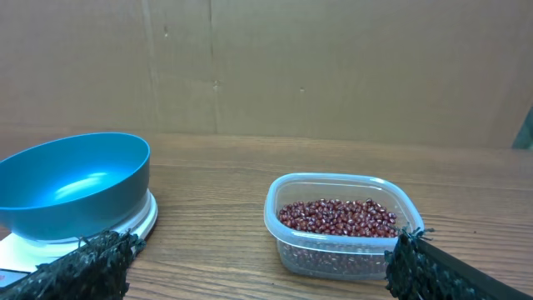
- Which way must the camera pan, right or left, for the empty blue bowl at [75, 185] to leave the frame without ever passing the middle?
- Right
- If a pan meant to centre the empty blue bowl at [75, 185] went the wrong way, which edge of the view would the empty blue bowl at [75, 185] drift toward, right or left?
- Left
